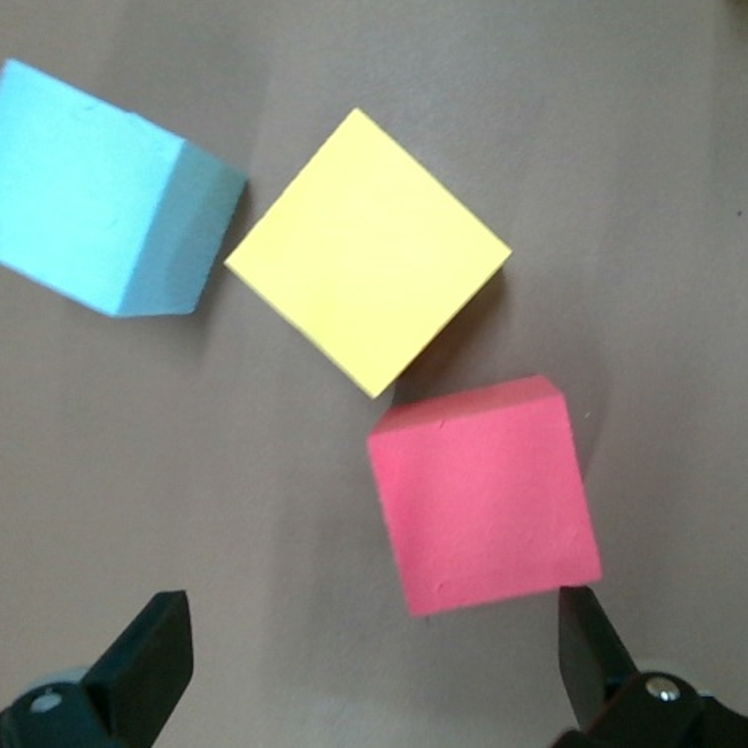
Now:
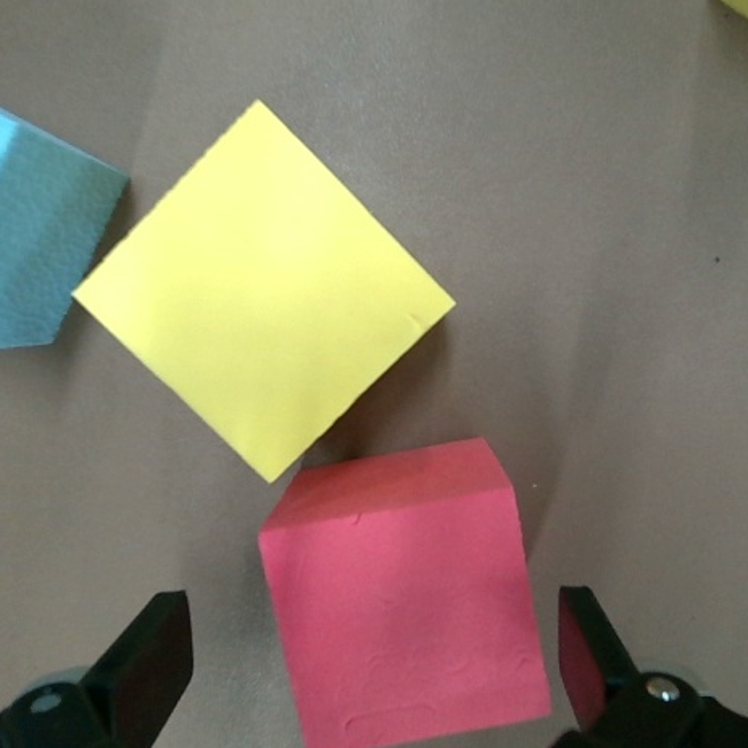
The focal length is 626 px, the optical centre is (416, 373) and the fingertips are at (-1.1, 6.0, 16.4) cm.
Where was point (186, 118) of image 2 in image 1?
[289, 128]
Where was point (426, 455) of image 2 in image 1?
[494, 388]
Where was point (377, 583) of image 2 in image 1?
[459, 474]
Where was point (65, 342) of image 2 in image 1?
[201, 312]
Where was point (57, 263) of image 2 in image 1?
[199, 247]
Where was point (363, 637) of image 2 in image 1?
[449, 517]
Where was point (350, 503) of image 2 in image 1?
[436, 416]
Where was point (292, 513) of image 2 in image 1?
[390, 425]
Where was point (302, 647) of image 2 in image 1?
[402, 526]
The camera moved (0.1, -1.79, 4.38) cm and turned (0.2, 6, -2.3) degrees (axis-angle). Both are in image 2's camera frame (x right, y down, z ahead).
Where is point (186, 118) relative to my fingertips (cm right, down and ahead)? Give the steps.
Same point in image 1: (289, 128)
Lens distortion: small
Without the rotation = (289, 128) rotated by (-0.2, -6, 2.3) degrees = (230, 118)
Parallax in x = 230 − 186 = 44 px
Pixels from centre = 230 − 416 = -186 px
Depth = (focal length × move right − pixels from centre × move ahead) / parallax = (626 × 0.1 − (-186) × 4.38) / 44 = (62.6 − (-814.68)) / 44 = 877.28 / 44 = 19.9 cm
Right of the camera = (x − centre x) × depth / focal length = (186 − 416) × 19.9 / 626 = -7.3 cm
Down from the camera = (y − centre y) × depth / focal length = (118 − 373) × 19.9 / 626 = -8.1 cm
Offset = (right, down, depth) − fingertips = (-7.3, -8.1, 19.9) − (-1.1, 6.0, 16.4) = (-6.2, -14.1, 3.5) cm
Between the fingers? no
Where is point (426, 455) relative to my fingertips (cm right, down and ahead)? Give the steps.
Same point in image 1: (494, 388)
Lens distortion: small
Without the rotation = (494, 388) rotated by (-0.2, -6, 2.3) degrees = (427, 392)
Parallax in y = 392 − 455 = -63 px
Pixels from centre = 392 − 373 = 19 px
Depth = (focal length × move down − pixels from centre × move ahead) / parallax = (626 × (-1.79) − 19 × 4.38) / (-63) = (-1120.54 − 83.22) / (-63) = -1203.76 / (-63) = 19.1 cm
Right of the camera = (x − centre x) × depth / focal length = (426 − 416) × 19.1 / 626 = 0.3 cm
Down from the camera = (y − centre y) × depth / focal length = (455 − 373) × 19.1 / 626 = 2.5 cm
Offset = (right, down, depth) − fingertips = (0.3, 2.5, 19.1) − (-1.1, 6.0, 16.4) = (1.4, -3.5, 2.7) cm
Between the fingers? no
